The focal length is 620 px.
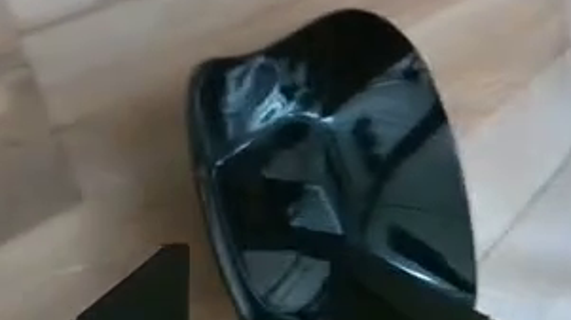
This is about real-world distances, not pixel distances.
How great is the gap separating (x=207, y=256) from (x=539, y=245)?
185 mm

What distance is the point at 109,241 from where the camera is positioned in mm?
120

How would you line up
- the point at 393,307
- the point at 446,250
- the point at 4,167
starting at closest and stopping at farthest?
the point at 393,307 → the point at 4,167 → the point at 446,250

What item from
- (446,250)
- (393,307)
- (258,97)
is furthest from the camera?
(446,250)

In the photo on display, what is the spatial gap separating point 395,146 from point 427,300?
69mm

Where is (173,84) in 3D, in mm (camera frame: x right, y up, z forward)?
(-25, 17, 133)

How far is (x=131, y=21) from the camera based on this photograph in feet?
0.411

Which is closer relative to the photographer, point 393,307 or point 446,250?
point 393,307

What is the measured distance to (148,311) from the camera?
0.076 meters

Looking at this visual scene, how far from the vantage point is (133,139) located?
125 millimetres

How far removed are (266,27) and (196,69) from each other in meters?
0.033

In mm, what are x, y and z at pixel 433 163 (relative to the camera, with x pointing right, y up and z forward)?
(35, -1, 154)

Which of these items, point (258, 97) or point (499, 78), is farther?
point (499, 78)

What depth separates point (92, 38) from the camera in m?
0.118

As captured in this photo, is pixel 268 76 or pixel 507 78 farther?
pixel 507 78

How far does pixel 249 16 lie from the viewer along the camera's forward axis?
0.495ft

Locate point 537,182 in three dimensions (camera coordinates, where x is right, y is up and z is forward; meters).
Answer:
(0.106, -0.010, 0.275)

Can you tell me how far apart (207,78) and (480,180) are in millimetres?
144

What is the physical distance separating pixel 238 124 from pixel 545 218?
199 mm

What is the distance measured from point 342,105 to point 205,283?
0.051m

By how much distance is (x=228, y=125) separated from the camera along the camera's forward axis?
0.409 ft

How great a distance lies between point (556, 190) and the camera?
0.291 metres

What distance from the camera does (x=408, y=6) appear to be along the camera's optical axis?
0.203 meters
